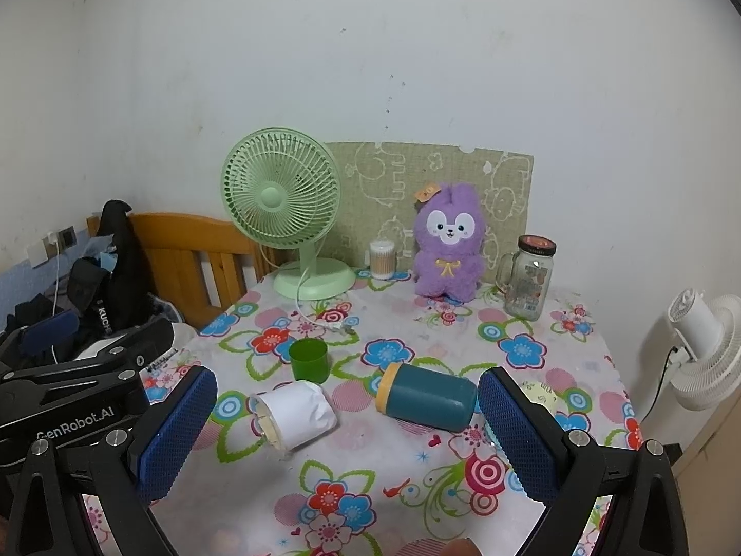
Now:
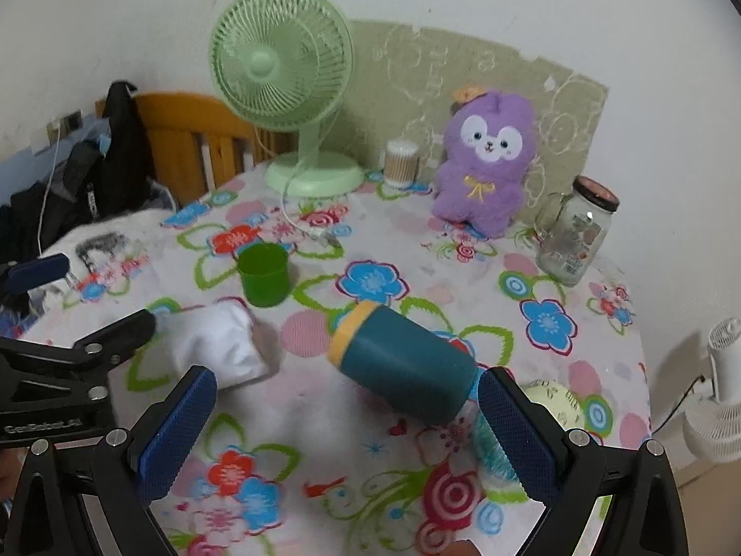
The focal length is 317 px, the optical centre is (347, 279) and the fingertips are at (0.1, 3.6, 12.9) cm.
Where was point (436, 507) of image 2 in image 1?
[478, 482]
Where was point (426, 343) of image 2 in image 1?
[441, 380]
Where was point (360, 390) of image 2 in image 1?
[401, 423]
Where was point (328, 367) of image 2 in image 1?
[374, 414]
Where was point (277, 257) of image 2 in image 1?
[320, 346]
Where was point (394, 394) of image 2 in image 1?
[426, 419]
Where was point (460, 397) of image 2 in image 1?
[469, 412]
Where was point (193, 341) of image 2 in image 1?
[275, 414]
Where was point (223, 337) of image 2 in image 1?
[306, 403]
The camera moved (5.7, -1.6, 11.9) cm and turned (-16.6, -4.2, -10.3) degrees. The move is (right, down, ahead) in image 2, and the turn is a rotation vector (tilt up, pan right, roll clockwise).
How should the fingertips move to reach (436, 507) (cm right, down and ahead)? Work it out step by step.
Same point in image 1: (478, 482)
Lens distortion: too large to triangulate
Depth ~ 18.1 cm
Right of the camera ~ 6.5 cm
Down from the camera ~ 16.7 cm
Offset = (right, down, depth) - fingertips = (6.5, 16.7, 18.1) - (0.1, 3.6, 12.9) = (6.4, 13.1, 5.2) cm
Between the fingers? no
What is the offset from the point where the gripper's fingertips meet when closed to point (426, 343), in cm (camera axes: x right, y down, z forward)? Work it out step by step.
Same point in image 1: (441, 380)
Lens distortion: too large to triangulate
Depth ~ 22.9 cm
Right of the camera ~ 5.9 cm
Down from the camera ~ 4.8 cm
Offset = (right, down, depth) - fingertips = (5.9, 4.8, 22.9) - (0.1, 3.6, 12.9) = (5.8, 1.2, 10.0) cm
Between the fingers? no
